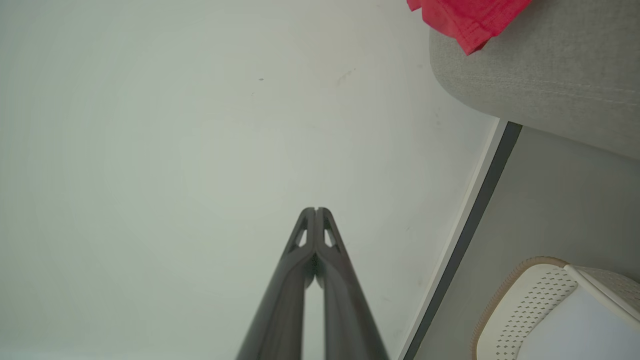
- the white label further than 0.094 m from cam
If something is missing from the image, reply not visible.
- not visible
- Give the pixel coordinates of the clothing. If something is missing from the image, reply not visible.
- 467,20
- Can you tell me which is farther away, the surface at 346,183 or the surface at 332,74?
- the surface at 346,183
- The surface at 549,345 is less than 0.9 m from camera, true?
- yes
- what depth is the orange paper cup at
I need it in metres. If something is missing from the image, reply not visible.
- not visible
